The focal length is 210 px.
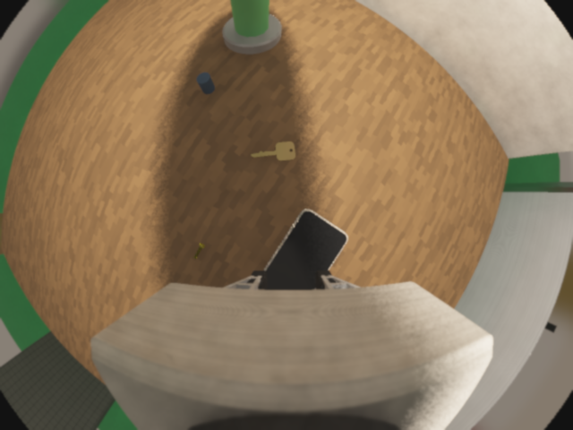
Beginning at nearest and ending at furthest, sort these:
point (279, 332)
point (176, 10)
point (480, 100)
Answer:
1. point (279, 332)
2. point (176, 10)
3. point (480, 100)

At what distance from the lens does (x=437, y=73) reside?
27.0cm

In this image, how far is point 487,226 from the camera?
30.3cm

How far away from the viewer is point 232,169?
251mm

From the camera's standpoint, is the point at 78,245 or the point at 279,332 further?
the point at 78,245

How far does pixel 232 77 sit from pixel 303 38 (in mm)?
133

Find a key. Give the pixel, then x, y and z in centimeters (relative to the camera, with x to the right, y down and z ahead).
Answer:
(279,151), at (-0.8, -7.9, 25.2)

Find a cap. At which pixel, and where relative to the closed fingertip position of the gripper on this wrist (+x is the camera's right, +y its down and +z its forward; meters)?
(205, 82), offset (-0.105, -0.215, 0.054)

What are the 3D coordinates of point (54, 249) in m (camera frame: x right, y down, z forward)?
(-0.463, 0.069, 0.223)

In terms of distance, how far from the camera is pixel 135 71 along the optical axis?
0.222 meters

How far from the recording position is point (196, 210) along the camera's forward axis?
0.250 meters

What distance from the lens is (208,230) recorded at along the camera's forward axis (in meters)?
0.253

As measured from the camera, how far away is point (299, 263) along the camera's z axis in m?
0.258

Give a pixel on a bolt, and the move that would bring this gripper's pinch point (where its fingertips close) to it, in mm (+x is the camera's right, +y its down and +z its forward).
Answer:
(199, 250), offset (-115, -5, 91)

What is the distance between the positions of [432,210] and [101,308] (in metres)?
0.597

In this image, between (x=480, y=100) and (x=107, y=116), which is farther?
(x=480, y=100)

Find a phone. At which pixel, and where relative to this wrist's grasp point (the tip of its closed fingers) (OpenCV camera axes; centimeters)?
(304, 253), offset (1.9, -0.2, 10.1)

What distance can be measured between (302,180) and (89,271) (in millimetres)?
389

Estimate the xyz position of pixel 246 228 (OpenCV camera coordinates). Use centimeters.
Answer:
(-5.0, 1.7, 25.7)

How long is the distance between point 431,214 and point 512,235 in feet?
1.315

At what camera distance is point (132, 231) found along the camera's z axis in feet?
0.794
